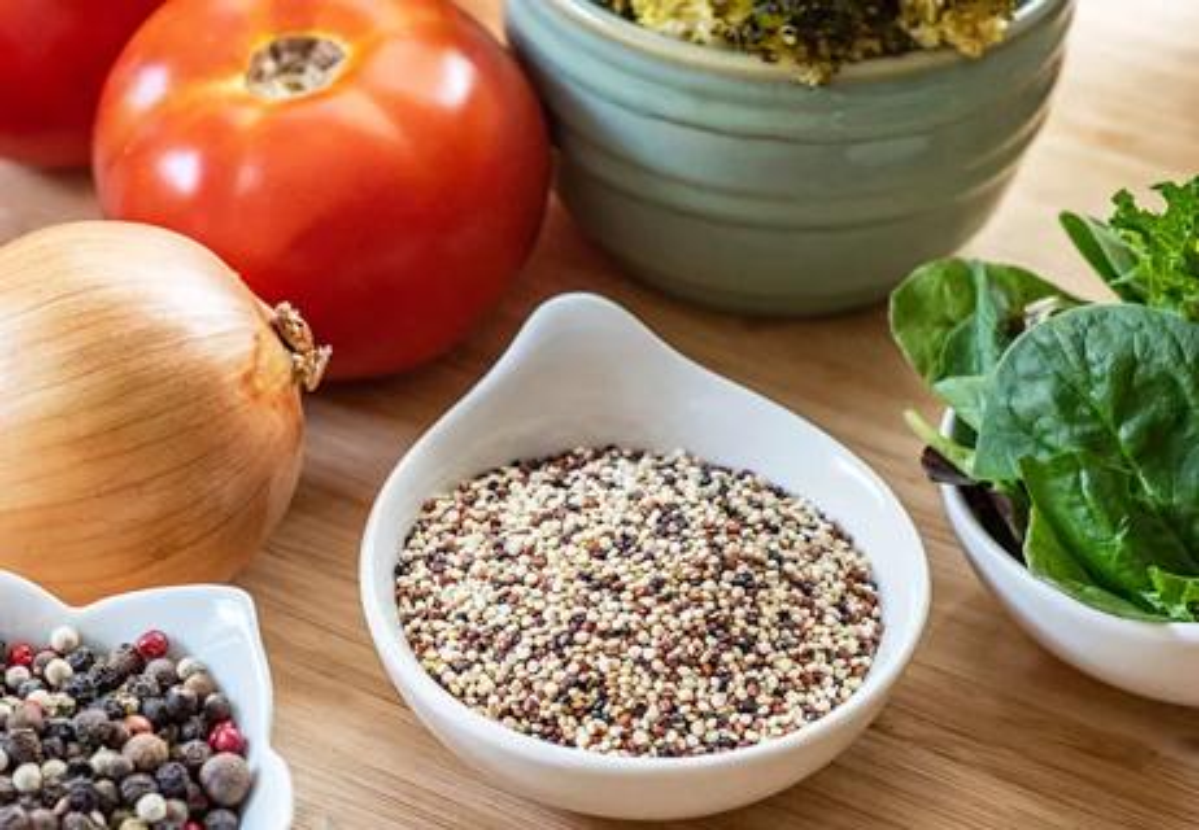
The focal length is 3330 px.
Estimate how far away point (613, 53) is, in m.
0.568
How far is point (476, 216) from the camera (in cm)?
57.0
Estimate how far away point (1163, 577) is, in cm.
49.3
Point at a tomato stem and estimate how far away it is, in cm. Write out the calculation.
Pixel: (294, 66)
Edge pixels: (247, 79), (343, 53)
Size in pixels = sqrt((343 - 247)^2 + (79 - 53)^2) = 99 px
Physical size: about 1.7 cm
Distance from the camera = focal length * physical size / size in pixels = 3330 * 1.7 / 99 = 57.2 cm
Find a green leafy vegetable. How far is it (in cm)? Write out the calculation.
Pixel: (964, 322)
Edge pixels: (920, 372), (1018, 268)
Size in pixels = sqrt((1018 - 920)^2 + (372 - 268)^2) = 143 px
Physical size: about 2.4 cm
Distance from the camera = focal length * physical size / size in pixels = 3330 * 2.4 / 143 = 55.9 cm
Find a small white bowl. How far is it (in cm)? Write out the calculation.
Pixel: (637, 411)
Edge pixels: (496, 364), (808, 774)
Size in pixels = sqrt((808 - 496)^2 + (774 - 364)^2) = 515 px
Physical size: about 8.4 cm
Distance from the camera = focal length * physical size / size in pixels = 3330 * 8.4 / 515 = 54.3 cm
